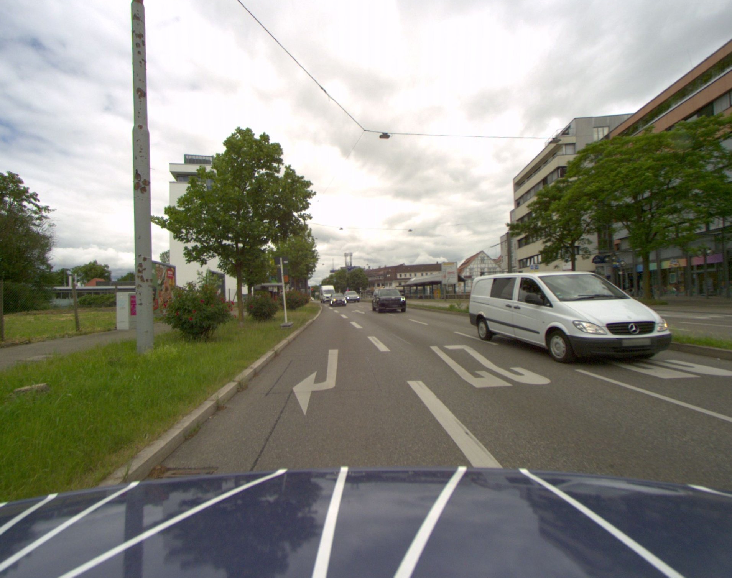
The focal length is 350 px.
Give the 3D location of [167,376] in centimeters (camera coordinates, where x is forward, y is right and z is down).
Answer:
(614, -363, 159)

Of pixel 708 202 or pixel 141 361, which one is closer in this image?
pixel 141 361

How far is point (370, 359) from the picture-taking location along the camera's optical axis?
337 inches

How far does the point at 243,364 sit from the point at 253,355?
3.10 ft

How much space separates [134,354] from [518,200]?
235 ft

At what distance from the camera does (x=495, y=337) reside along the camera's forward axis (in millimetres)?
9549

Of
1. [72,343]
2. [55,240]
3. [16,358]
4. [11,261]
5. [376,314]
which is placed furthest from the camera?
[55,240]

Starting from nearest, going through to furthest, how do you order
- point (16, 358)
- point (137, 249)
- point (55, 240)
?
point (137, 249) → point (16, 358) → point (55, 240)

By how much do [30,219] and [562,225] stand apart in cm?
5513

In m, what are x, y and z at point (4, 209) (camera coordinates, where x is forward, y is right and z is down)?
(29.63, -32.62, -7.15)

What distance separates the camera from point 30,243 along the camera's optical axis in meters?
31.7

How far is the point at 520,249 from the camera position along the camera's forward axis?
66.7 meters

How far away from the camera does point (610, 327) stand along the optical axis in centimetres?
735

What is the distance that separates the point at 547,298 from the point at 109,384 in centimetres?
966

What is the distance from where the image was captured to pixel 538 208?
32277mm

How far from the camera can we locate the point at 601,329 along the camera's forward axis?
726 centimetres

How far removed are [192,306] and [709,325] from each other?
19846mm

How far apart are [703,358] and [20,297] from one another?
4753cm

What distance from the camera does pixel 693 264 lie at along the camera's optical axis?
1275 inches

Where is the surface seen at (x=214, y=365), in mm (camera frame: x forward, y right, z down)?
(7076, -3164, 1589)

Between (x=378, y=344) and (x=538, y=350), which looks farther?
(x=378, y=344)

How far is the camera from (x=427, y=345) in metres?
10.5

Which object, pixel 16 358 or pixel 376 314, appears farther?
pixel 376 314
